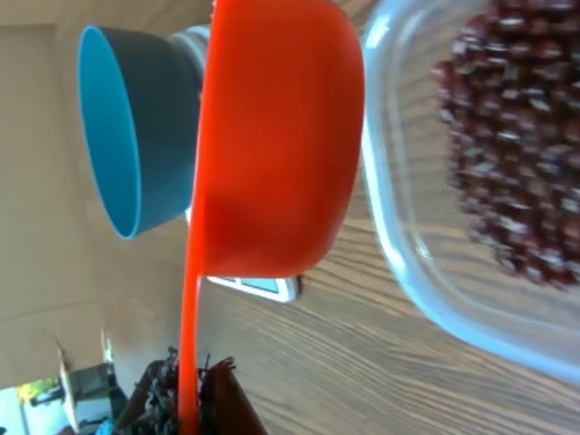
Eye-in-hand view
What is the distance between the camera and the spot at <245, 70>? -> Roughly 0.094 meters.
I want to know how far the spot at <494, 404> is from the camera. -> 0.269 meters.
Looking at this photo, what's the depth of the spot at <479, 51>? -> Looks like 0.179 meters.
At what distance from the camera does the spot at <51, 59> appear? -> That's 1.041 meters.
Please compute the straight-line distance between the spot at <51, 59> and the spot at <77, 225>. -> Close to 0.361 meters.
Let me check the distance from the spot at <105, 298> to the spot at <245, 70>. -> 1.108 meters
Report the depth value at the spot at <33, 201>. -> Close to 1.040 meters.
